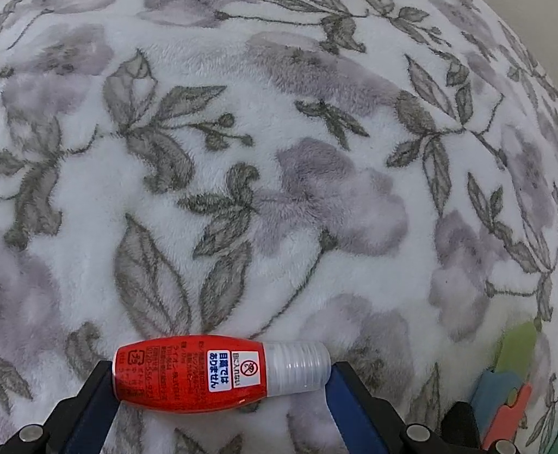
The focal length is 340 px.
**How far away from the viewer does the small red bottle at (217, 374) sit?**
100 millimeters.

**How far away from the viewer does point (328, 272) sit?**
137 millimeters.

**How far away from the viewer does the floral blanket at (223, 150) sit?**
138 millimeters.

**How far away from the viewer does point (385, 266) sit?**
144 millimeters.

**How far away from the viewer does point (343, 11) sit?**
180 millimeters.

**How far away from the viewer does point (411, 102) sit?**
165 millimeters.

